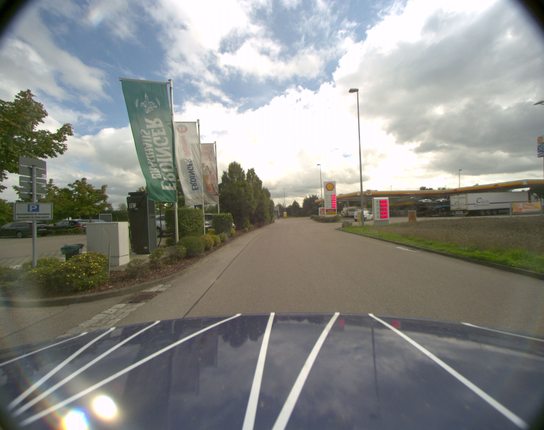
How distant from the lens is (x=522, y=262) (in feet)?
16.4

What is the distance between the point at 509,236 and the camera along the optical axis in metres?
6.81

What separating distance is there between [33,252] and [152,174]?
29.4 ft

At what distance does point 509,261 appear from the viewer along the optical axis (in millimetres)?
5221

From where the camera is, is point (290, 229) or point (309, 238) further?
point (290, 229)

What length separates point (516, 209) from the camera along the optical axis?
19.4 metres

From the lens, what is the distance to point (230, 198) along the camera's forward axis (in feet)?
50.0

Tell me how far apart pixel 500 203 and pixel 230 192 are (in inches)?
1865

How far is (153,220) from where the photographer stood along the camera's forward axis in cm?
738

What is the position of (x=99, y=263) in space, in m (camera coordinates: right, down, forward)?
(-4.11, 1.09, 4.53)

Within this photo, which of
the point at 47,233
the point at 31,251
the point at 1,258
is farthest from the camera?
the point at 47,233

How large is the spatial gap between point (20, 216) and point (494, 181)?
5603 cm

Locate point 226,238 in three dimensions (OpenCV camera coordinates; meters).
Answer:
(-2.49, 1.13, 10.23)

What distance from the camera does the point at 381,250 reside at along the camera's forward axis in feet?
27.1

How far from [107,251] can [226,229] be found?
607 cm

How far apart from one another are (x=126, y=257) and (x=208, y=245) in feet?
8.68

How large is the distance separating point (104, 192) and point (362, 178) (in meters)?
26.3

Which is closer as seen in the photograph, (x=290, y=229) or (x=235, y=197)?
(x=235, y=197)

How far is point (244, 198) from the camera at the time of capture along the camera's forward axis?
15720mm

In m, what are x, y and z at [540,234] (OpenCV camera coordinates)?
(10.07, 0.66, 7.19)

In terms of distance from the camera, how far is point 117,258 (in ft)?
18.3

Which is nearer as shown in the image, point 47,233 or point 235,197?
point 235,197

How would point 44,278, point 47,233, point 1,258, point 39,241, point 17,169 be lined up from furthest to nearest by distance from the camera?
point 47,233, point 39,241, point 1,258, point 17,169, point 44,278
